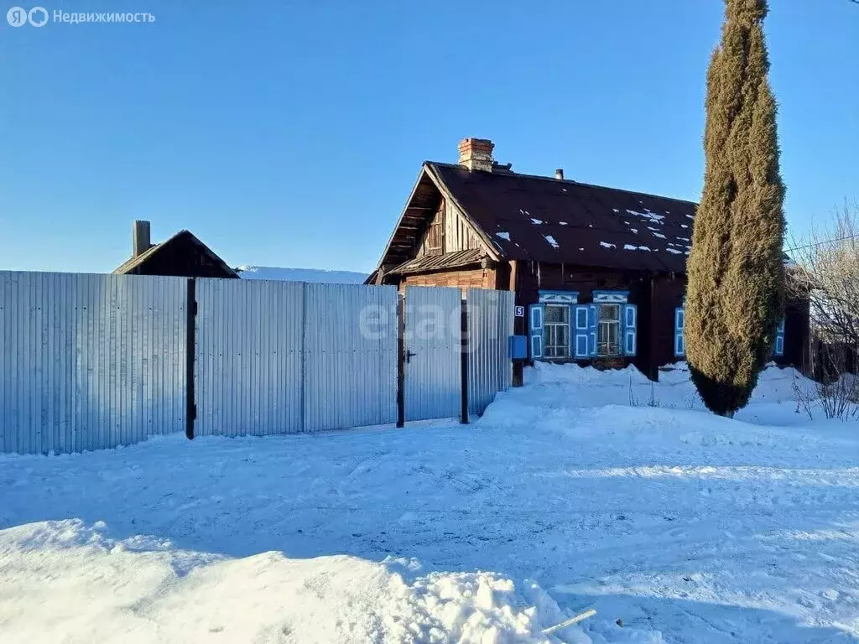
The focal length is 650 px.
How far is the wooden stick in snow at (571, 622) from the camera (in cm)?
325.2
